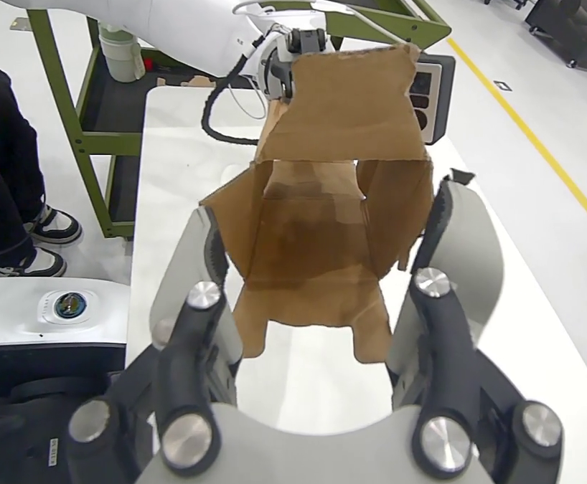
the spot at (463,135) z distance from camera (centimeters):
183
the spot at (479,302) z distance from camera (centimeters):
9
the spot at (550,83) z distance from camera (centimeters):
254
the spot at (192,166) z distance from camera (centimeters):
54
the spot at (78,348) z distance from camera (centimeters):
61
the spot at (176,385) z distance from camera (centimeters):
7
